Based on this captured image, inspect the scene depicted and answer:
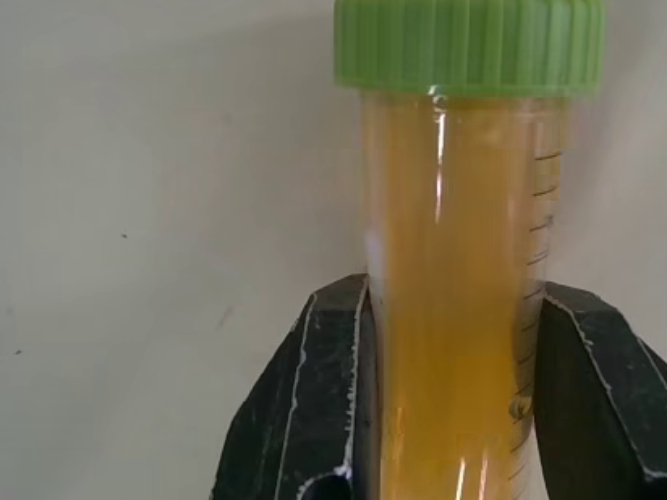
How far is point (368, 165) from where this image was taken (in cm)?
8.7

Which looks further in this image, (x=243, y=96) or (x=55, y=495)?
(x=55, y=495)

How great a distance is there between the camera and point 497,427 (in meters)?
0.091

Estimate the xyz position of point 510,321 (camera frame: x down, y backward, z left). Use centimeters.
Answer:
(0.9, -8.4, -2.4)

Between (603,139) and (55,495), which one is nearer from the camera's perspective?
(603,139)

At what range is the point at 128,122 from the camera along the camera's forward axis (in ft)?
0.389

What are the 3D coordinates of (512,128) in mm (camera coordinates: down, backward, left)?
(-15, -77, -22)

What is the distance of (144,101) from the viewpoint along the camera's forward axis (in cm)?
11.6

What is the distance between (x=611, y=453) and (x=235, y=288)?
0.081m

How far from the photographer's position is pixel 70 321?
13.6cm

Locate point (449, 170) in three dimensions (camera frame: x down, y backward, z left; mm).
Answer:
(-10, -78, -14)

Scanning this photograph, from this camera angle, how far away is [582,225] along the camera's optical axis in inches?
4.18

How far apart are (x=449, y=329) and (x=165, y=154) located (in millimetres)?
64

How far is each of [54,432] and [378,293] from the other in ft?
0.307

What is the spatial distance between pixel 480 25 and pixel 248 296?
74mm

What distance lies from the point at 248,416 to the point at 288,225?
0.056m

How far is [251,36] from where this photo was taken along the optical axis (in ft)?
0.357

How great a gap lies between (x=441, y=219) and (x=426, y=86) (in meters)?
0.017

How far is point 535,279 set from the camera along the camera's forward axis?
0.278ft

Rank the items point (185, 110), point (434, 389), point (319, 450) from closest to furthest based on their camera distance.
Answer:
point (319, 450) → point (434, 389) → point (185, 110)

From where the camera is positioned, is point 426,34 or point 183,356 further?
point 183,356

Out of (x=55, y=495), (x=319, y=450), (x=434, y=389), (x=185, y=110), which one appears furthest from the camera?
(x=55, y=495)

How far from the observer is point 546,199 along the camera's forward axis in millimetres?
83
